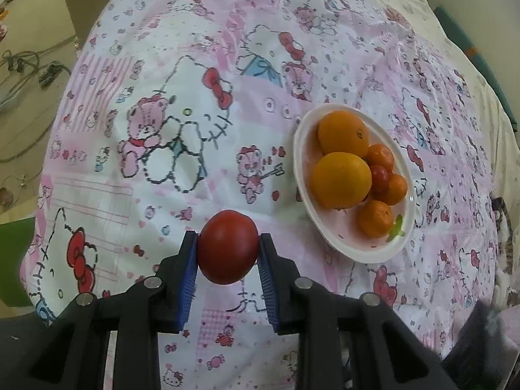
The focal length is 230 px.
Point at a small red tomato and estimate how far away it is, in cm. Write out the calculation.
Location: (228, 240)
Edges: (197, 247), (258, 247)
Apparent size = 258 - 197 = 61 px
Actual size ≈ 3.0 cm
Distance from the camera = focal length · actual size / apparent size = 230 · 3.0 / 61 = 11.3 cm
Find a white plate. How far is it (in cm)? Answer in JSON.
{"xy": [336, 225], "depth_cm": 22.2}
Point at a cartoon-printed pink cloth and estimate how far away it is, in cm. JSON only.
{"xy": [199, 71], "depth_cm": 21.2}
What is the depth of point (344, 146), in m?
0.218
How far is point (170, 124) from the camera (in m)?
0.194
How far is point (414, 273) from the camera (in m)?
0.212
